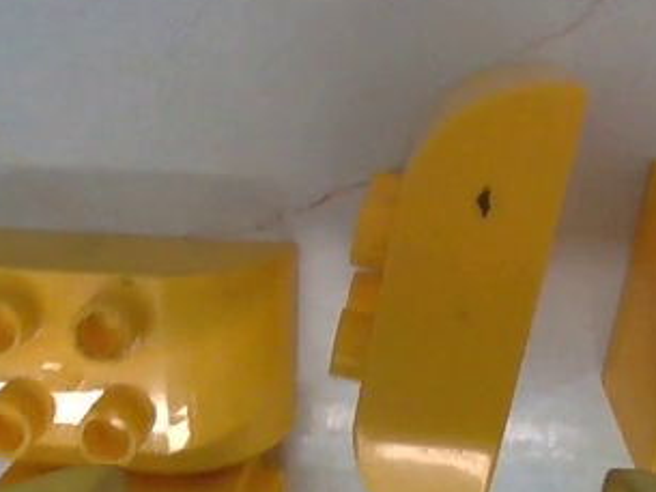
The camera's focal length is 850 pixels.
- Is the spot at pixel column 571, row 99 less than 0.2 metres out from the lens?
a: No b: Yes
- b
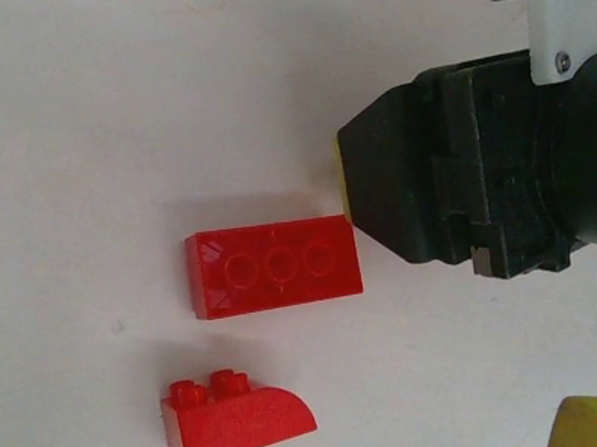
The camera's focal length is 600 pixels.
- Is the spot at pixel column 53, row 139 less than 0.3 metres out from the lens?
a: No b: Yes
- b
